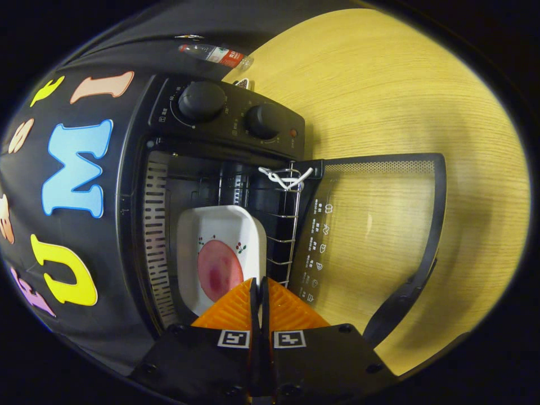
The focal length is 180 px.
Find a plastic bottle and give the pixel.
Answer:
[214, 54]

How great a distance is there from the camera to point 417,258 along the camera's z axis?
0.365ft

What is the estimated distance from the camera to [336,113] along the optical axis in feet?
0.58

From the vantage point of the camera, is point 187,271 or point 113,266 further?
point 113,266

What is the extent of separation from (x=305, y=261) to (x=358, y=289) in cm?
7.2

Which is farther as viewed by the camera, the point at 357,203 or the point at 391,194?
the point at 357,203

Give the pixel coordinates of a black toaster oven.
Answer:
[214, 185]

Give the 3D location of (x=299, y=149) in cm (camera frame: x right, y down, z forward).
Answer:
(3.0, -6.2, 17.8)

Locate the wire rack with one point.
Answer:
(287, 225)

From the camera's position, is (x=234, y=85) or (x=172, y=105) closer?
(x=172, y=105)

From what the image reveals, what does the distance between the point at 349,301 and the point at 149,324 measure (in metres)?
0.20

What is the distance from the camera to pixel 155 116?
0.315 feet

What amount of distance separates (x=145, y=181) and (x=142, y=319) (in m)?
0.14

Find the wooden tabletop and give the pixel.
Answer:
(394,84)

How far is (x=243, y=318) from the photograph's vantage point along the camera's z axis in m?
0.08

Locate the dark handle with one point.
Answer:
(400, 304)

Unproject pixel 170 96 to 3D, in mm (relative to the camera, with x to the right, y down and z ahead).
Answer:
(-71, -90, 98)

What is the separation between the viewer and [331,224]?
0.18 m

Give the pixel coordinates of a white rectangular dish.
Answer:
(223, 223)

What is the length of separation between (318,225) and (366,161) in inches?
3.80

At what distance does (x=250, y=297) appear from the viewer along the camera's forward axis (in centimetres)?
10.7

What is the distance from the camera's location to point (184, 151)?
121 millimetres

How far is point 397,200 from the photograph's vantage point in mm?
131
